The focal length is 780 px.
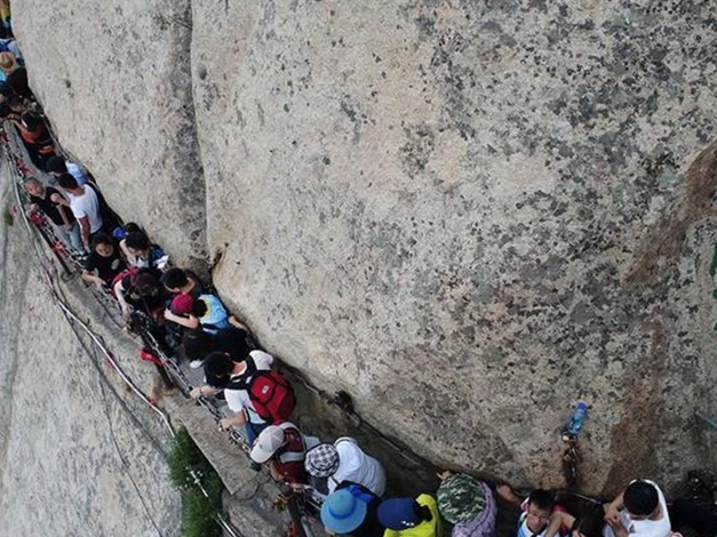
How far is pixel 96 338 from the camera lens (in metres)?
8.73

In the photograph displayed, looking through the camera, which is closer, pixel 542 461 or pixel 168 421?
pixel 542 461

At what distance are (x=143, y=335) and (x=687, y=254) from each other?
199 inches

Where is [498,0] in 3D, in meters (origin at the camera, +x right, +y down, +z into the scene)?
(0.83, -1.60, 4.67)

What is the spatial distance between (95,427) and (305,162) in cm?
469

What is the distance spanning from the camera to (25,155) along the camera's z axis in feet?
35.3

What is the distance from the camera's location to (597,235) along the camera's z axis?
472cm

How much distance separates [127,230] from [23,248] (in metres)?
3.40

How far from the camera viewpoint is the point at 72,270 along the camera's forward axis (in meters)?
9.59

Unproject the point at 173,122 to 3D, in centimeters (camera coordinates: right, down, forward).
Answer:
(-177, -140, 755)

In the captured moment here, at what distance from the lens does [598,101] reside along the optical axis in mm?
4578

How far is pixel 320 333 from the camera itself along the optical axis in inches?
236

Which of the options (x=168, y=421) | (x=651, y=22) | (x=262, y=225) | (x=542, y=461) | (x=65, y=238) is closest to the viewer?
(x=651, y=22)

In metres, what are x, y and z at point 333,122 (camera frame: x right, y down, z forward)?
(-0.18, -1.03, 5.54)

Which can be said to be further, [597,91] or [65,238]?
[65,238]

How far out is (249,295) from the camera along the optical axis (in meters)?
6.70

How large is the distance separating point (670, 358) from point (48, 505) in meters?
8.07

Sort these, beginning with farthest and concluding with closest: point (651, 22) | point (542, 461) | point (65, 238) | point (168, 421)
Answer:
point (65, 238), point (168, 421), point (542, 461), point (651, 22)

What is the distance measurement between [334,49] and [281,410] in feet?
9.07

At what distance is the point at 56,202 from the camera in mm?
9211

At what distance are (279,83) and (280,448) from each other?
2.77 meters

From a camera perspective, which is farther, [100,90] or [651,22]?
[100,90]

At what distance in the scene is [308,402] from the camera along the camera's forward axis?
693 cm
